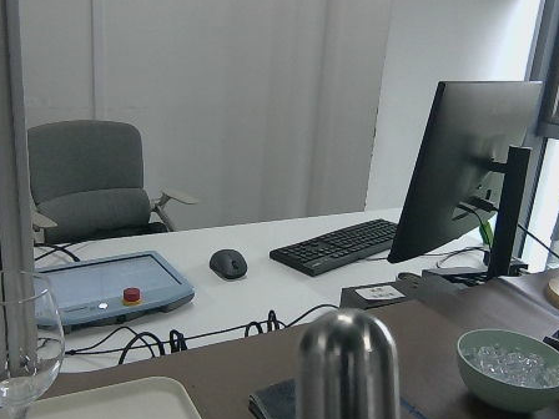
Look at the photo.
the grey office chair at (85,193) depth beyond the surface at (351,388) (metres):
2.011
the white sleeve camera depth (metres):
Not visible
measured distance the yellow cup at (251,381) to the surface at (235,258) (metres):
Yellow cup not found
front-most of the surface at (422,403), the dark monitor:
surface at (422,403)
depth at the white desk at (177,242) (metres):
1.393
